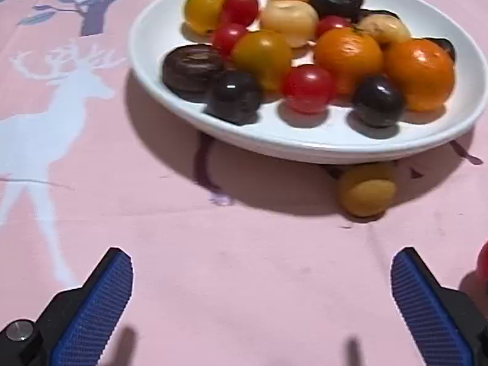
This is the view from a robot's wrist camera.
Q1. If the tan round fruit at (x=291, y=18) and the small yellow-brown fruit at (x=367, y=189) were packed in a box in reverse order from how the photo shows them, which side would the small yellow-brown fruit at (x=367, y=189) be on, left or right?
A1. left

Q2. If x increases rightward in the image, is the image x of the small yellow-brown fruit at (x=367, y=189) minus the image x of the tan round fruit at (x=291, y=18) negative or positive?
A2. positive

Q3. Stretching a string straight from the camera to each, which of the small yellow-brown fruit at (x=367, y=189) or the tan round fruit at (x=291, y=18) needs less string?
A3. the small yellow-brown fruit

